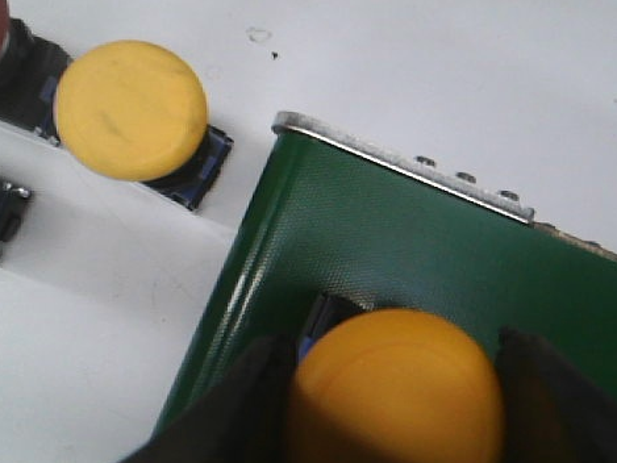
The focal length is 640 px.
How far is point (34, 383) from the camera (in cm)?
23.0
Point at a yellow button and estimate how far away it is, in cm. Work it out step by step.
Position in the image: (130, 101)
Opposite edges: (131, 41), (131, 179)
Apparent size = 179 − 41 = 138 px
Actual size ≈ 3.7 cm
Distance = focal length × actual size / apparent size = 640 × 3.7 / 138 = 17.2 cm
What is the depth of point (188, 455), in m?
0.078
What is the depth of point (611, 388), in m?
0.195
